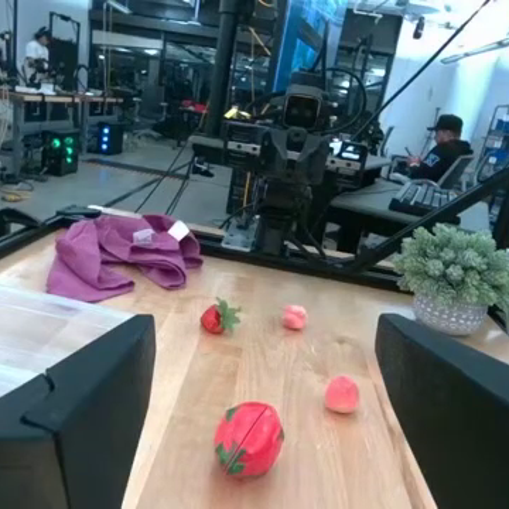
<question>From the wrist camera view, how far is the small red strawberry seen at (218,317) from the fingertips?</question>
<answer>About 41.2 centimeters</answer>
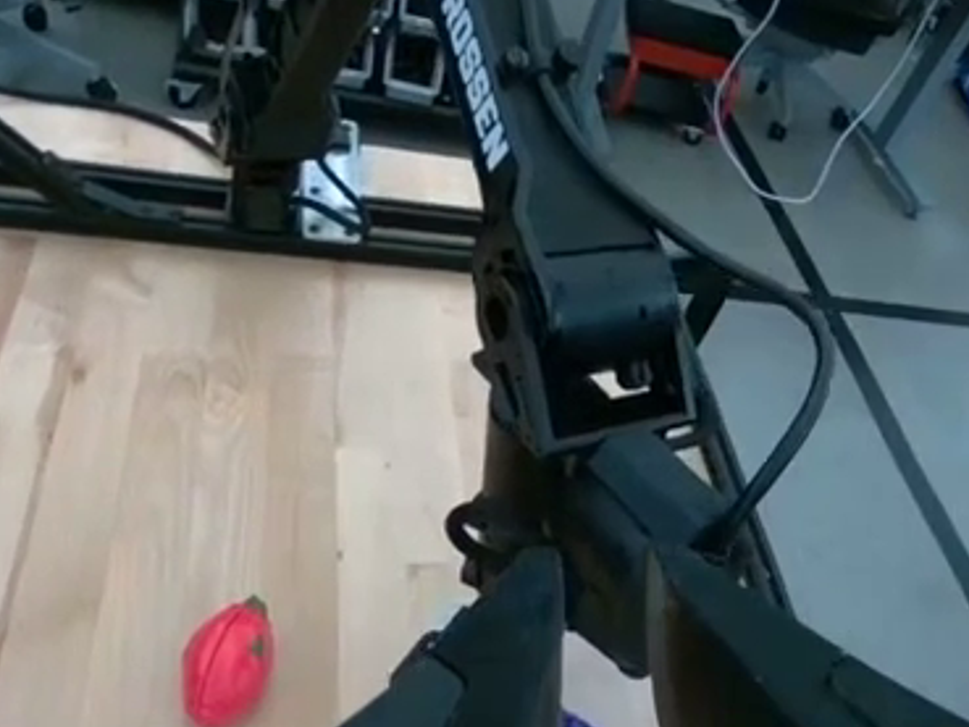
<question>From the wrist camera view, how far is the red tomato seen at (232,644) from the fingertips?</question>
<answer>About 40.8 centimeters</answer>
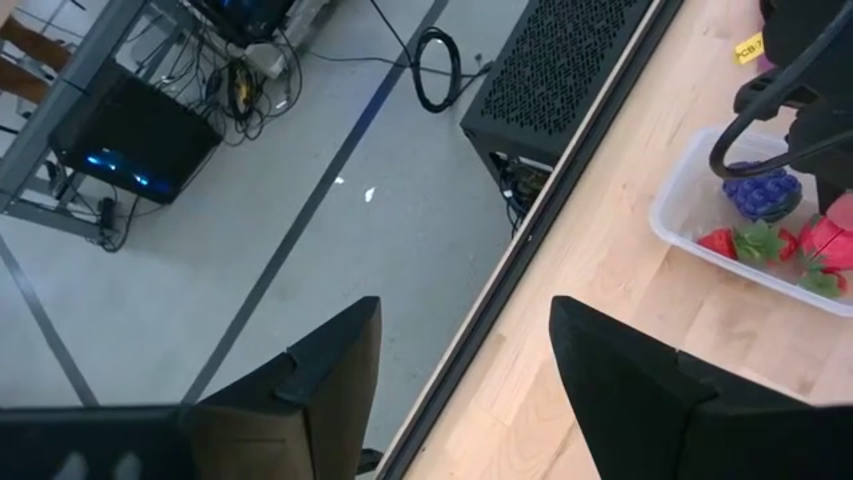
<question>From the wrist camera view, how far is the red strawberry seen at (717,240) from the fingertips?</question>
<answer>About 36.4 centimeters</answer>
